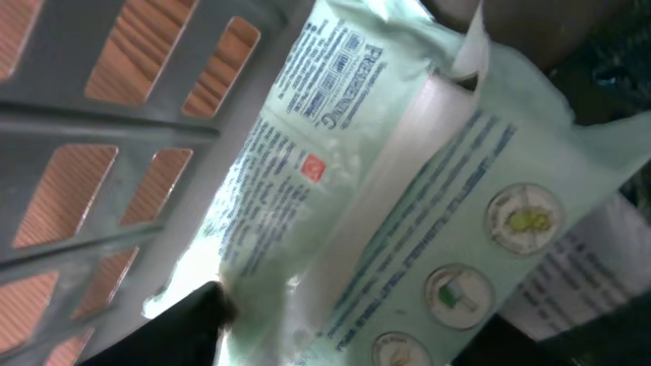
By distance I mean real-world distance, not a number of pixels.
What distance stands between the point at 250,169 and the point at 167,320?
0.125 feet

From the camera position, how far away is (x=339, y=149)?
7.3 cm

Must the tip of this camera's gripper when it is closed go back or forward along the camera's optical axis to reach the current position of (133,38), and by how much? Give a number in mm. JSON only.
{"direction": "forward", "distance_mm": 51}

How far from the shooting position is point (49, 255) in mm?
71

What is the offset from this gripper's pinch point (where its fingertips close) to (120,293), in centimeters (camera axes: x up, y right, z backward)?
(-0.2, -6.7, -1.1)

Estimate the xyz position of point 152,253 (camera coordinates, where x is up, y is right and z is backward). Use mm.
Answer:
(-22, -56, -103)

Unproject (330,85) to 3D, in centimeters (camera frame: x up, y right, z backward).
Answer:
(2.2, 0.0, -7.3)

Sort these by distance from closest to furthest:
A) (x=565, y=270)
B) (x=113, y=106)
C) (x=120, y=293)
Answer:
(x=113, y=106)
(x=565, y=270)
(x=120, y=293)

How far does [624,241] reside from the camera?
80mm

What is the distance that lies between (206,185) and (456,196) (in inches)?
2.72

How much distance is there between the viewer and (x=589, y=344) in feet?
0.28

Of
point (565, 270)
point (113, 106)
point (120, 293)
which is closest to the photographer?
point (113, 106)

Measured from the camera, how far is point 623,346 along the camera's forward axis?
0.08 metres

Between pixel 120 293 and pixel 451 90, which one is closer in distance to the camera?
pixel 451 90

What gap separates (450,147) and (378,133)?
0.049 ft

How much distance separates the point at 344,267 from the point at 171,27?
132 mm

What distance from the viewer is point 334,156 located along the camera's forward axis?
7.4 centimetres

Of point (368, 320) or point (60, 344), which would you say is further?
point (60, 344)

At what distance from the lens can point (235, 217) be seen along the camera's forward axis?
0.08 meters

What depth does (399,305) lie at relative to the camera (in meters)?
0.07

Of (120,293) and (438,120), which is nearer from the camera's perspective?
(438,120)

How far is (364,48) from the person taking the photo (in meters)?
0.07

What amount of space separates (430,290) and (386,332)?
14 mm

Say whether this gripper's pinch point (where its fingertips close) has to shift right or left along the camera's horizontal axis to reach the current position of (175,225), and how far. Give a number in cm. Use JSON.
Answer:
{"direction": "left", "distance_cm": 4.6}

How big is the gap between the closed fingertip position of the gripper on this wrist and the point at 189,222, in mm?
47

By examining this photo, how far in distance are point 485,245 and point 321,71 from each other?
0.165 feet

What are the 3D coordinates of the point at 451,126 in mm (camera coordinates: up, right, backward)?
(11, 24, -65)
